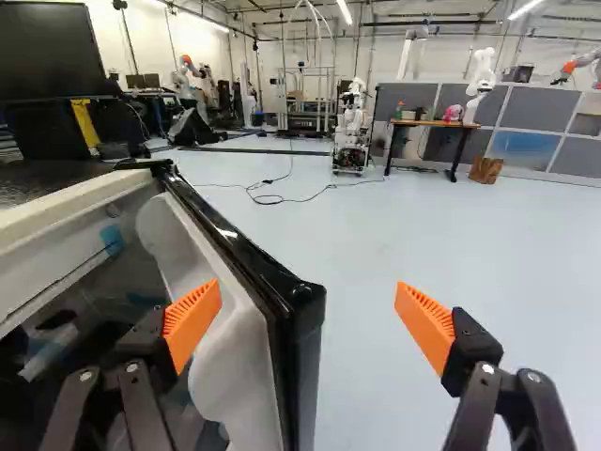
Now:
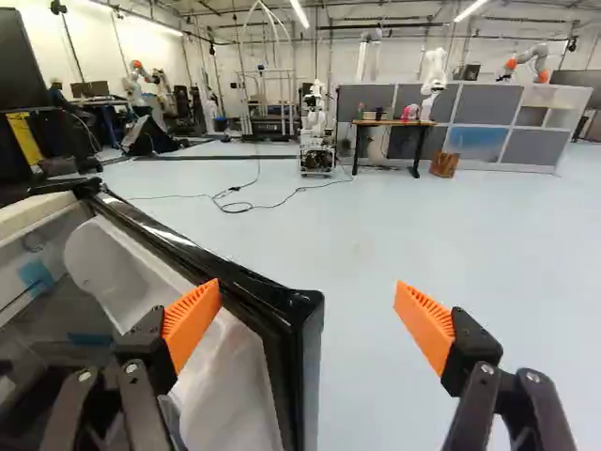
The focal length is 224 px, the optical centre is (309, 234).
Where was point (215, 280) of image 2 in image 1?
moved
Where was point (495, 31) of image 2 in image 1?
[553, 31]
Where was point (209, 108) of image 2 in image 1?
[249, 103]
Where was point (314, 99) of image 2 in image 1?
[352, 96]
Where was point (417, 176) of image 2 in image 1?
[454, 180]
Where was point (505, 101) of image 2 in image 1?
[559, 106]
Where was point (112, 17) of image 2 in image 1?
[166, 13]
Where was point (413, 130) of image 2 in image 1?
[454, 132]
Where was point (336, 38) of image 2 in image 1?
[379, 35]
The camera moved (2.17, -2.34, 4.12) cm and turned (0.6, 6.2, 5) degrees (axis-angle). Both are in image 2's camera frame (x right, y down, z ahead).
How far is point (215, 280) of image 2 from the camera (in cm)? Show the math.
Same point in image 1: it moved, so can't triangulate
Depth ≈ 17.4 cm
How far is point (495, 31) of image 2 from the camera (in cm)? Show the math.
Same point in image 1: (553, 31)
Lens distortion: too large to triangulate
Depth ≈ 582.0 cm
